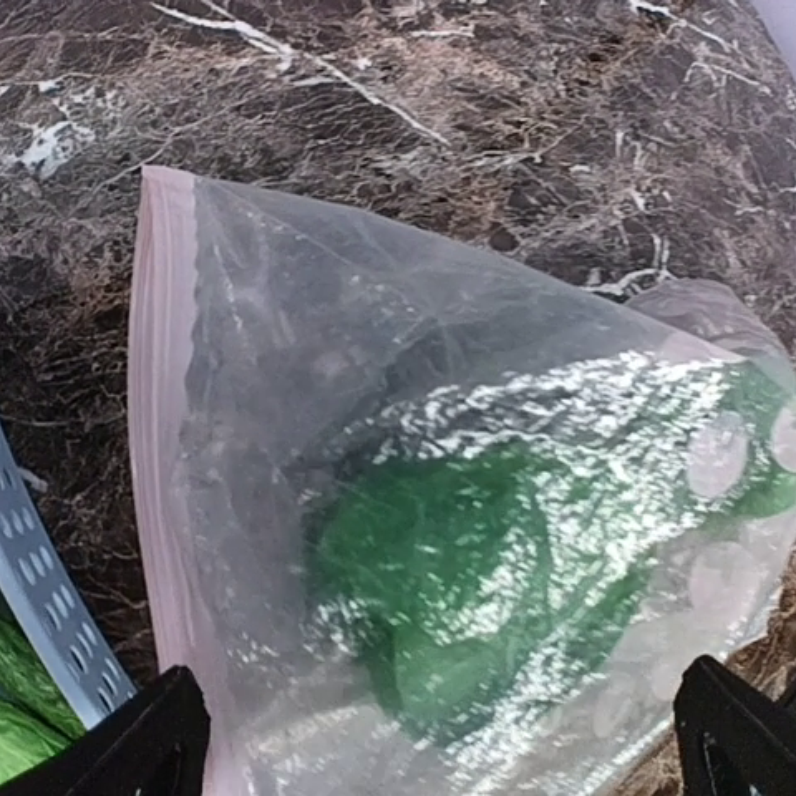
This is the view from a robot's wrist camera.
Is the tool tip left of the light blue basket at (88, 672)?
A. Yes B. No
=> B
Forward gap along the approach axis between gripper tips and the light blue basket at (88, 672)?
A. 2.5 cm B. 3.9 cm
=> A
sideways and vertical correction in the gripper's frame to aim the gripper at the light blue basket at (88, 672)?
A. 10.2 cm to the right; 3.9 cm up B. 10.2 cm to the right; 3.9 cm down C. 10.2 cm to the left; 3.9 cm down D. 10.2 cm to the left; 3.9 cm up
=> C
